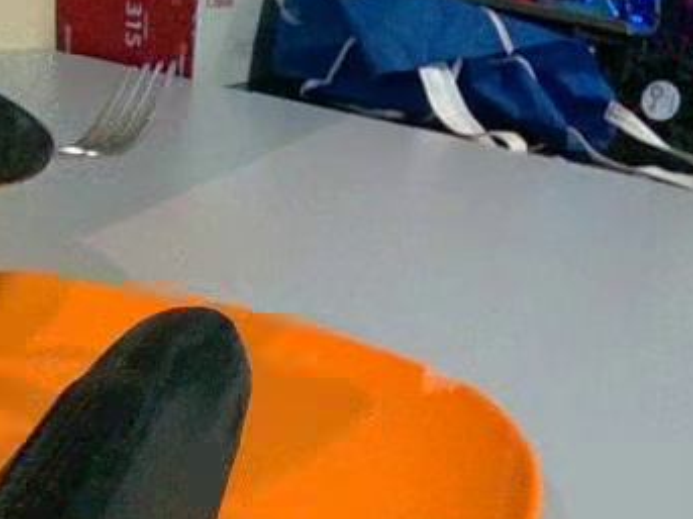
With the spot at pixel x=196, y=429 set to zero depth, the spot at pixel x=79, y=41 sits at 0.776 m.
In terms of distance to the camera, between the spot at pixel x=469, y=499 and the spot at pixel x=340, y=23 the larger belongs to the spot at pixel x=340, y=23.
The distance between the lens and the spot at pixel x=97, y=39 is 0.858 m.
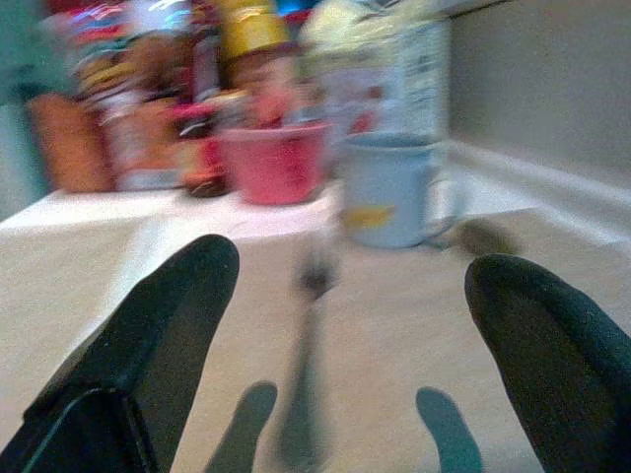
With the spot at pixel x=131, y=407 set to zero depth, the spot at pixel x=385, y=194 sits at 0.236 m.
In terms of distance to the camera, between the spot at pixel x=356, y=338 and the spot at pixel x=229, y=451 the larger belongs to the spot at pixel x=356, y=338.
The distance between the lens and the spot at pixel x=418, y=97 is 0.439 m.
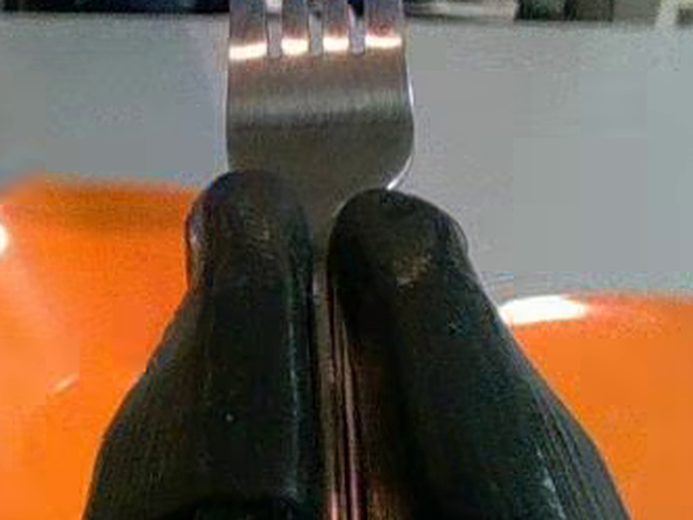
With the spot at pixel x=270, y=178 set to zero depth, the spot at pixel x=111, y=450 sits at -0.033 m.
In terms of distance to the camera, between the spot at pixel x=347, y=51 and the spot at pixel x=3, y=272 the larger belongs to the spot at pixel x=3, y=272.
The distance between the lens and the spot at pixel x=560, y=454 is 0.066 m.
